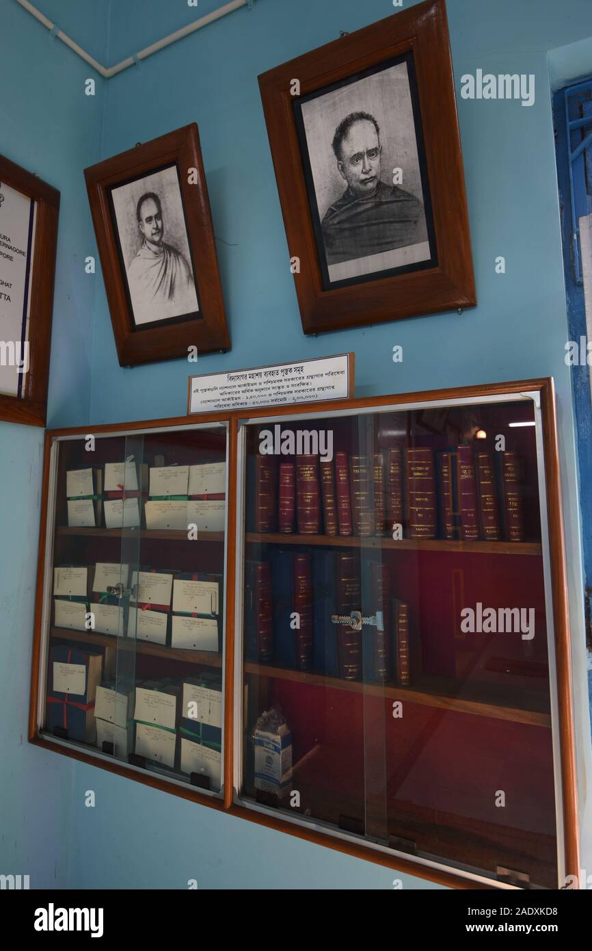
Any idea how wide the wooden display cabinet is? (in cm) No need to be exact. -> 115 cm.
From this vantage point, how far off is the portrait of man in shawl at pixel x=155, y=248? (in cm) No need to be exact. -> 166 cm.
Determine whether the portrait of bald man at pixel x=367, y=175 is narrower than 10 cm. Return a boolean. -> False
